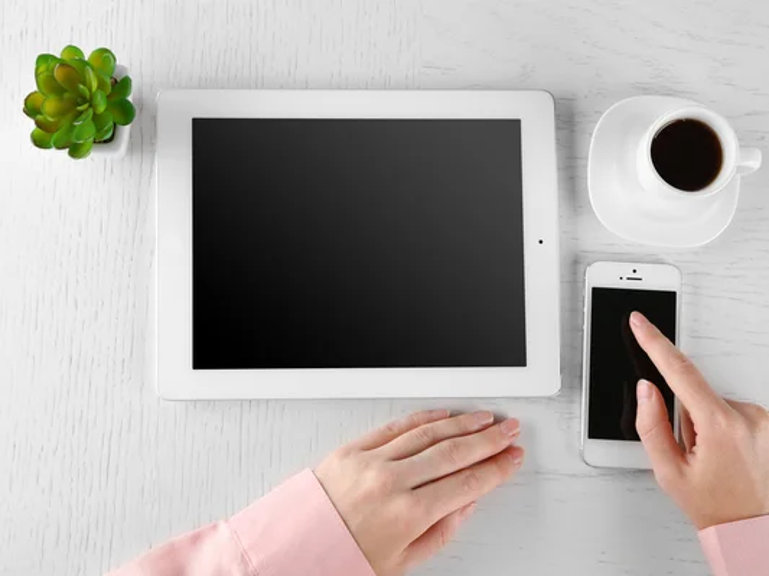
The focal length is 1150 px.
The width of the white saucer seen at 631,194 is 9cm.
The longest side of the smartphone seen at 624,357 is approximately 13cm.
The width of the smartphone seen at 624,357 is 6cm.
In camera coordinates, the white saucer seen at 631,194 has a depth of 69cm.
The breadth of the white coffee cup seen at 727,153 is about 5cm.
